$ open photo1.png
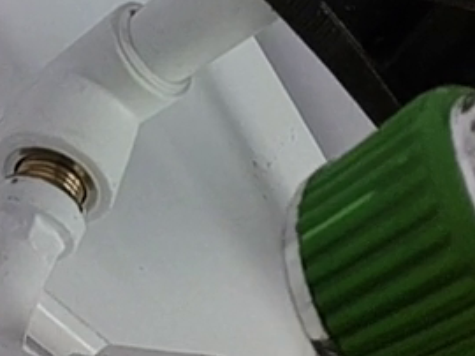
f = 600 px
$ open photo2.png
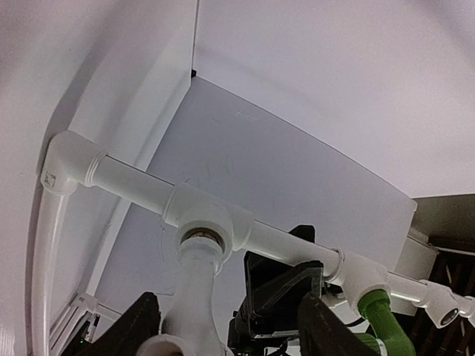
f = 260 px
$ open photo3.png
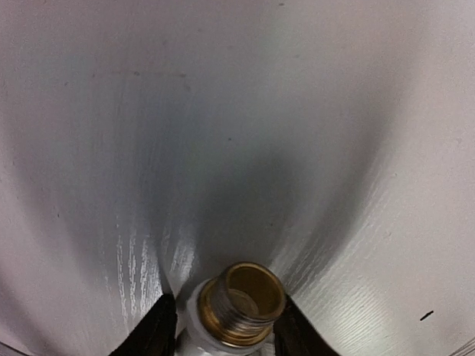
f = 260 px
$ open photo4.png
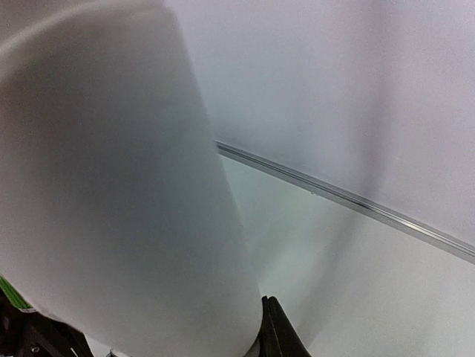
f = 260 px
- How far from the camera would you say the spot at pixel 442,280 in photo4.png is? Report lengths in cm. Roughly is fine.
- 25 centimetres.
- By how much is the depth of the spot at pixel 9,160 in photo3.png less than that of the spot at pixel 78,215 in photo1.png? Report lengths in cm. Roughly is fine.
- 10 centimetres.
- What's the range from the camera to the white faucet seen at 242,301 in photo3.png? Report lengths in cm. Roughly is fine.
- 7 centimetres.
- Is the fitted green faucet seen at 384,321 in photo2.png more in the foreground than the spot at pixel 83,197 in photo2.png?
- Yes.
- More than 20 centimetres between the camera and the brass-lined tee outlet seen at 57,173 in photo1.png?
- No.
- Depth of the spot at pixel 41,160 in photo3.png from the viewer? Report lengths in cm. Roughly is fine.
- 6 centimetres.
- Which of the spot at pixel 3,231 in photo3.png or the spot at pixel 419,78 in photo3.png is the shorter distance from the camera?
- The spot at pixel 419,78 in photo3.png.
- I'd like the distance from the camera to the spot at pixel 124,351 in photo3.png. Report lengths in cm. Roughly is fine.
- 5 centimetres.
